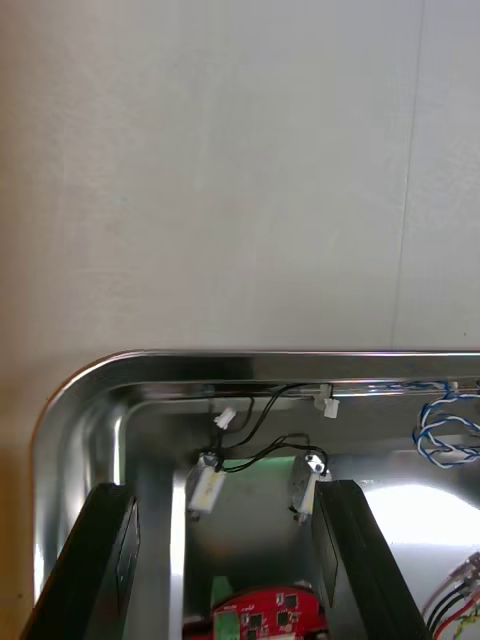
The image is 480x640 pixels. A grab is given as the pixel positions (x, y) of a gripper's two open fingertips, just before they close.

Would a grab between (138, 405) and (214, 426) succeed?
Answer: No

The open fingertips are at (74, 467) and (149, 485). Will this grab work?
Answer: No

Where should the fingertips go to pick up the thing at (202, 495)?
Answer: [[170, 467], [238, 484]]

